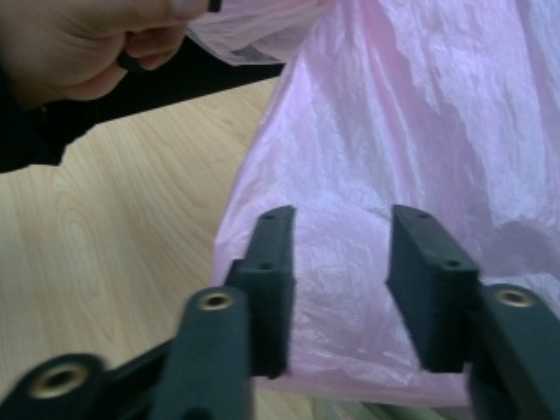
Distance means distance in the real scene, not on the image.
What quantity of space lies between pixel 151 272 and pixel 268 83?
0.38 meters

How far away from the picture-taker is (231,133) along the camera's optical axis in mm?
521

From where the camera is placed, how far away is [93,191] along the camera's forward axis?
0.44m

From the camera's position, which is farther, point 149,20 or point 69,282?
point 69,282

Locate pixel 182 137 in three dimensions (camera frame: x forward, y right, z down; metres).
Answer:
(0.514, -0.127, -0.096)

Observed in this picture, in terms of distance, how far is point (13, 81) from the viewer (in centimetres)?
19.8

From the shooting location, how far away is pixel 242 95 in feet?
1.94

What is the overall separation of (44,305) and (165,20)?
11.04 inches

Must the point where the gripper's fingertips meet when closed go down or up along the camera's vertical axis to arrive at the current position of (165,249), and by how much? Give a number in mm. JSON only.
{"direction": "down", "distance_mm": 30}

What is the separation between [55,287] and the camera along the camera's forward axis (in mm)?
356

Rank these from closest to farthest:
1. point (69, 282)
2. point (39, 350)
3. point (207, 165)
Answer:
point (39, 350) → point (69, 282) → point (207, 165)

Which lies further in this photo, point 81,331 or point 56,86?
point 81,331

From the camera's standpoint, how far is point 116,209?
423 mm

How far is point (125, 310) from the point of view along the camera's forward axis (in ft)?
1.12

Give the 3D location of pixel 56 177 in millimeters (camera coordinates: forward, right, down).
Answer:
(456, -255, -37)

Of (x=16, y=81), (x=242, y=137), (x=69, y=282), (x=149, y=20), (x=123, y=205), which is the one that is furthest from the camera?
(x=242, y=137)

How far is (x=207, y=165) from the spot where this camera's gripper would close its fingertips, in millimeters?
385

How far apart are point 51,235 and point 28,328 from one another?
0.10 metres

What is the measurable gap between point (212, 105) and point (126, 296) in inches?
12.62

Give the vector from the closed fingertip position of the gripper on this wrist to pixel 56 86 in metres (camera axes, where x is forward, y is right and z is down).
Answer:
(0.094, -0.133, -0.072)

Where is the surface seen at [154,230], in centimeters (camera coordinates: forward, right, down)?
(40.3, -12.8, 2.1)

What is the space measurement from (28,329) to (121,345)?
0.08 m

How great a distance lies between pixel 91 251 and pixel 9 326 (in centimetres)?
8.7

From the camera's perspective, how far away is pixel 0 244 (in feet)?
1.28

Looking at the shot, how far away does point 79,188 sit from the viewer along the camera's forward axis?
0.45 metres

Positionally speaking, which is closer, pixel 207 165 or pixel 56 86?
pixel 56 86
